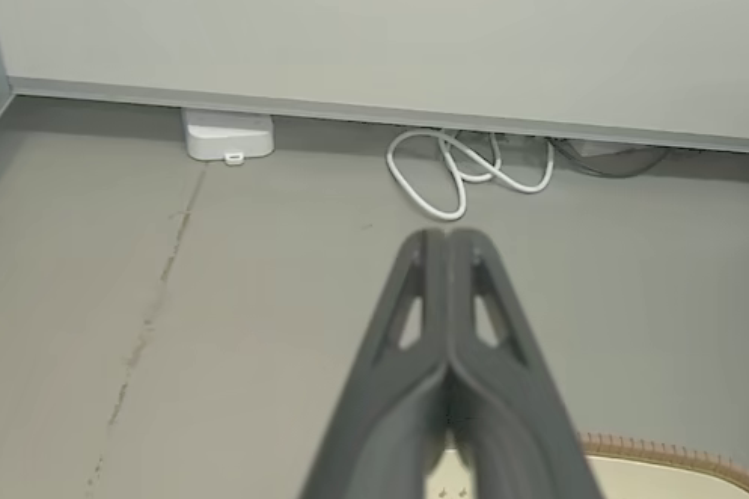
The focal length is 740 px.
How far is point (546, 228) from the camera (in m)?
0.807
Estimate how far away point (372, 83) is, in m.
0.776
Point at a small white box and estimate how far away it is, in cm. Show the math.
Pixel: (231, 136)
Edge pixels: (185, 135), (272, 142)
Apparent size = √((272 - 185)² + (142 - 135)²) = 87 px
Actual size ≈ 9.2 cm
Depth = focal length × actual size / apparent size = 740 × 9.2 / 87 = 78.3 cm
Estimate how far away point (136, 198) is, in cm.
74.0
